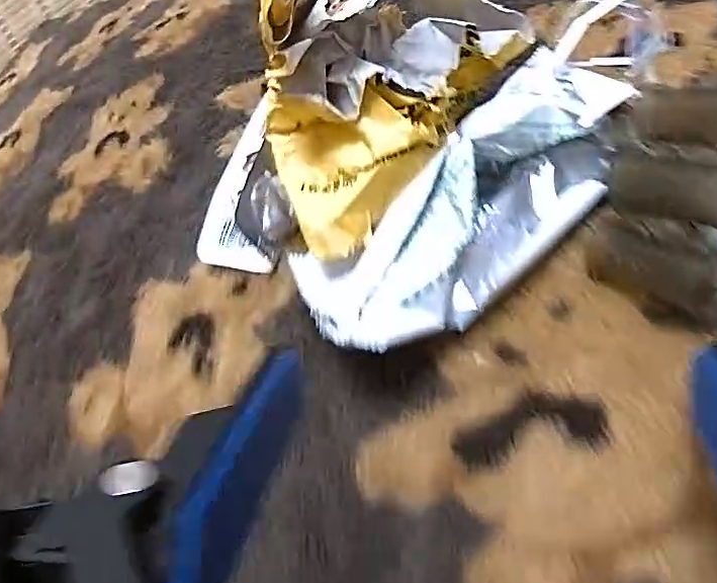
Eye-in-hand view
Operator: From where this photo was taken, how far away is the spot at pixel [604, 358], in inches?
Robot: Somewhere near 6.0 in.
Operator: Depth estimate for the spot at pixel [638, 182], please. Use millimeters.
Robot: Looks like 154 mm.
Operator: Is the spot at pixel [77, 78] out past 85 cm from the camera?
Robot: No.
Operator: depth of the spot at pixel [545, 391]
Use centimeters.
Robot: 15.6 cm or so.
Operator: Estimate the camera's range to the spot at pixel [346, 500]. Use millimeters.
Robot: It's about 163 mm away.
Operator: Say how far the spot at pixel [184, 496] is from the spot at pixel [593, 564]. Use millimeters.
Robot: About 91 mm, straight-line.
